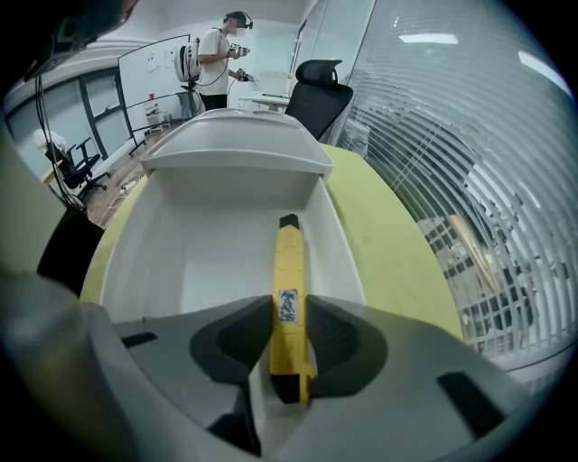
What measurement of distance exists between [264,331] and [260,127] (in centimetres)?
24.3

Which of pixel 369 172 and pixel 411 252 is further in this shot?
pixel 369 172

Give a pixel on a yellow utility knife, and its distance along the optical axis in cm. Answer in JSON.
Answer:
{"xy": [287, 290], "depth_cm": 10.8}

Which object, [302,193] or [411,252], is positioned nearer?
[302,193]

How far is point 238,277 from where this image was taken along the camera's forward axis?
0.12 meters

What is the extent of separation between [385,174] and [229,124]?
0.47 metres

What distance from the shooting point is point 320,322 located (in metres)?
0.08

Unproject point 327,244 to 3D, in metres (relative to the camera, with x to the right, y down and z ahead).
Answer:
(0.034, 0.014, 0.122)

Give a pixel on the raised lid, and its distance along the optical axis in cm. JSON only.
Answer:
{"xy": [237, 145], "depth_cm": 12.4}

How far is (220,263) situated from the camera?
0.12 metres

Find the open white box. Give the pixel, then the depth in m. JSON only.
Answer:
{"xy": [208, 261], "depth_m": 0.121}

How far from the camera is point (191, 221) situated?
0.451 feet

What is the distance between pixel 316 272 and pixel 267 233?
0.07 metres

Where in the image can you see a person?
[218,54]

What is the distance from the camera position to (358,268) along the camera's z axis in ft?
0.52

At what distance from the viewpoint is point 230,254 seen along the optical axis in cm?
13.1

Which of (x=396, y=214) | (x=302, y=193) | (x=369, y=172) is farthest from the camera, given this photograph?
(x=369, y=172)

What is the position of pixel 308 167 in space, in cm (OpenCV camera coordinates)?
(1.7, -5.8, 11.9)

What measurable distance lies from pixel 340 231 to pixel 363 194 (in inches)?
8.86

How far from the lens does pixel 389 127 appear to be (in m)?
0.33

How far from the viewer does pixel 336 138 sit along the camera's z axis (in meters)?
0.67
